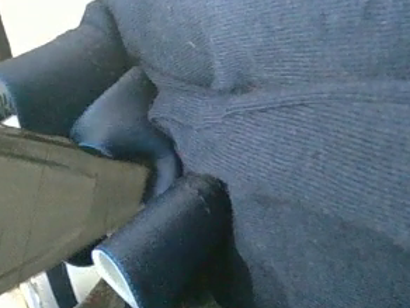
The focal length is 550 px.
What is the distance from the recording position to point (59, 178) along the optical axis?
0.384 ft

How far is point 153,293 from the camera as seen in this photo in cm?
10.3

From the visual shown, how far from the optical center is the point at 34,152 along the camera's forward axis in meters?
0.114

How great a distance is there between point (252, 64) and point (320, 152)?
0.83 inches

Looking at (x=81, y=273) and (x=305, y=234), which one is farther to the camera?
(x=81, y=273)

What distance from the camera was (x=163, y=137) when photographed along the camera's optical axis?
131mm

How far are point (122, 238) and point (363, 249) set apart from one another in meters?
0.044

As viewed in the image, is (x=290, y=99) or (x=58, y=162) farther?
(x=58, y=162)

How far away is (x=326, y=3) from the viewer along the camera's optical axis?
0.277 ft

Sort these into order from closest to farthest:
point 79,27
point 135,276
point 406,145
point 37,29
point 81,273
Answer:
point 406,145 → point 135,276 → point 79,27 → point 37,29 → point 81,273

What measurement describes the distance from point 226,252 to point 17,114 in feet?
0.185

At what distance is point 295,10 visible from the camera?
89mm

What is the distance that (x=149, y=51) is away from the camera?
0.426ft

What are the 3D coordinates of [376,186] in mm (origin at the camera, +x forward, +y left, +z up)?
(83, -26, -5)

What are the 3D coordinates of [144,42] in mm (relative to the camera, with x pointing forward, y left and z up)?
(130, 14, 26)

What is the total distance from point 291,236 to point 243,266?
0.018m

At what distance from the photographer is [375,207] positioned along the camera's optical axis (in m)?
0.084
